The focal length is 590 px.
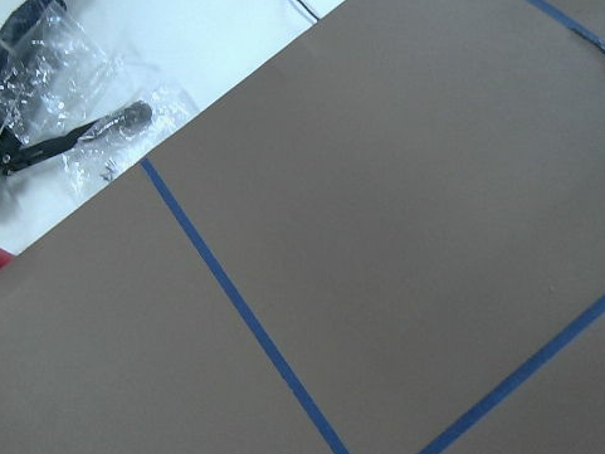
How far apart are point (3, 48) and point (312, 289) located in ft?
2.070

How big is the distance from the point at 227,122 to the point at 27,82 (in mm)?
395

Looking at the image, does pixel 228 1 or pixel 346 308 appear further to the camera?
pixel 228 1

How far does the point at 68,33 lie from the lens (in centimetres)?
87.5

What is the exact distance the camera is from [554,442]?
0.410m

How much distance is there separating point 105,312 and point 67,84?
0.416m

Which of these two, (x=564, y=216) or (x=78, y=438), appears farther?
(x=78, y=438)

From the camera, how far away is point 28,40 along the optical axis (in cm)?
85.1

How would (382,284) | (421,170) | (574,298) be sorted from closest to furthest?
1. (574,298)
2. (382,284)
3. (421,170)

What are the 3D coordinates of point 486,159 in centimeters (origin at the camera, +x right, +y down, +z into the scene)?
(16.3, -6.0, 51.3)

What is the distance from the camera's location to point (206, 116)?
621 mm

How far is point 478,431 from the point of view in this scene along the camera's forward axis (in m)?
0.426

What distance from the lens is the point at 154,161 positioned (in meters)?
0.616

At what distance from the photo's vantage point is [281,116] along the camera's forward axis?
59.5 cm

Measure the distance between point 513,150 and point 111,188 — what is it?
40.0cm

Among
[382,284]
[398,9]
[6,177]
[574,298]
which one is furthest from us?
[6,177]

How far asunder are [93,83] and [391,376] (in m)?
0.608

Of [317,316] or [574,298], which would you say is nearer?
[574,298]

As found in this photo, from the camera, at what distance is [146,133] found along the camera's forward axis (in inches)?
29.53

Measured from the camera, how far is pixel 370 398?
1.503 ft

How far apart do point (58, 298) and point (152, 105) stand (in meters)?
0.301

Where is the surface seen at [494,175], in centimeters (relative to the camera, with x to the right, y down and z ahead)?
(16.8, -4.5, 50.5)

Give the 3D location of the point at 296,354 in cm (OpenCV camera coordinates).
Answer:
(-0.5, 10.7, 49.0)
